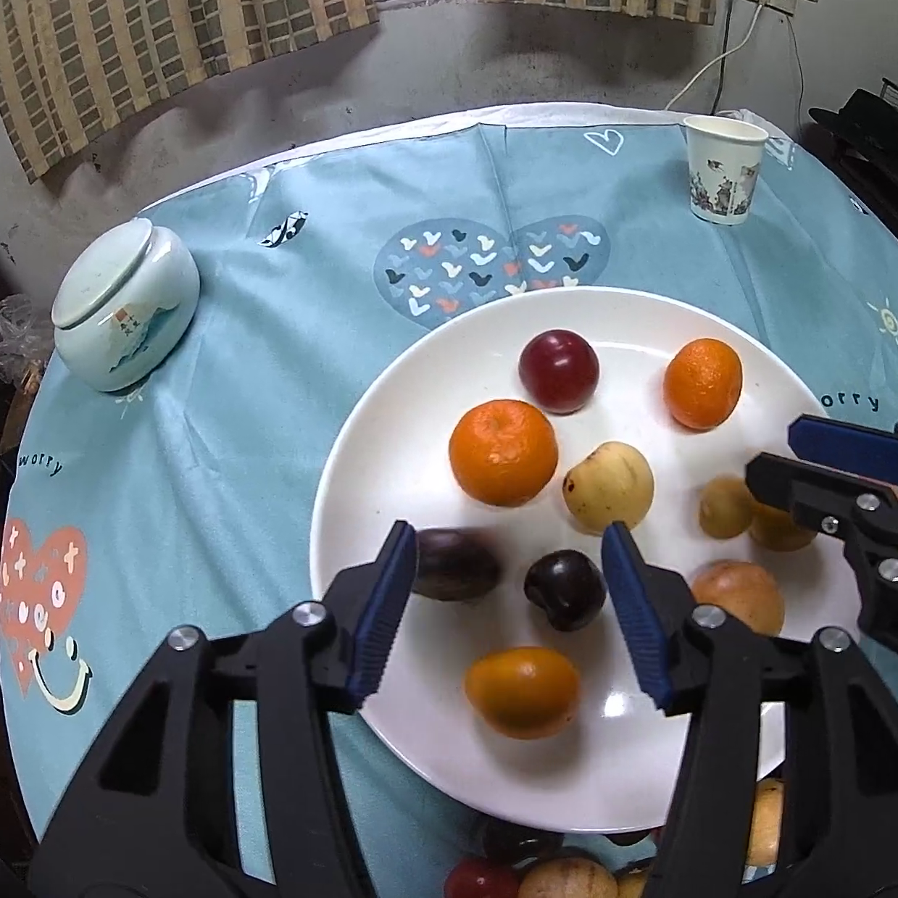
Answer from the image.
object width the mandarin ... 4.4 cm
the red plum at <558, 370> - width ... 3.7 cm
width of the pale yellow fruit at <609, 486> ... 3.8 cm
the paper cup observed depth ... 27.8 cm
the dark plum at <566, 588> depth from viewpoint ... 15.8 cm
the blue cloth distance from viewpoint ... 24.0 cm
